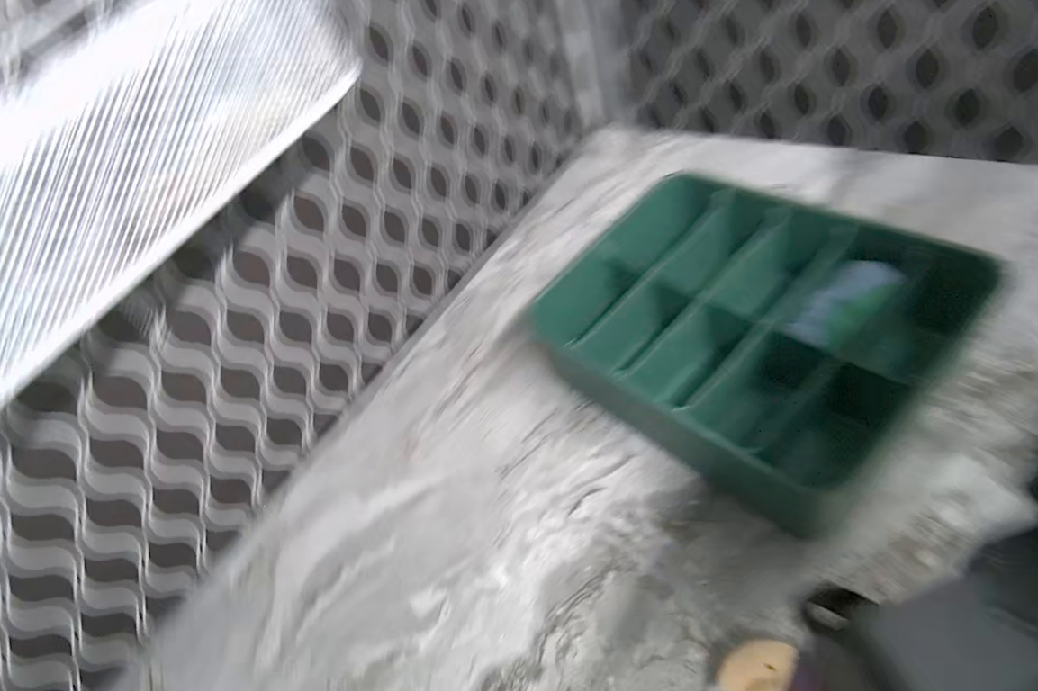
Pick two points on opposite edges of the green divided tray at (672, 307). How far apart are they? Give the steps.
True size ~ 30.2 cm
Edges: (626, 215), (909, 409)
Apparent size = sqrt((909 - 626)**2 + (409 - 215)**2) = 343 px
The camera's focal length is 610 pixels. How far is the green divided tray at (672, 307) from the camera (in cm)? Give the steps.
Distance from the camera = focal length * true size / apparent size = 610 * 30.2 / 343 = 53.7 cm
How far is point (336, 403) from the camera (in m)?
0.73
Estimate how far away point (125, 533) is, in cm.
59.5
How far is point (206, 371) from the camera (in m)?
0.61
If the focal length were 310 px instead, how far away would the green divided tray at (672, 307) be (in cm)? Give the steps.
Distance from the camera = focal length * true size / apparent size = 310 * 30.2 / 343 = 27.3 cm
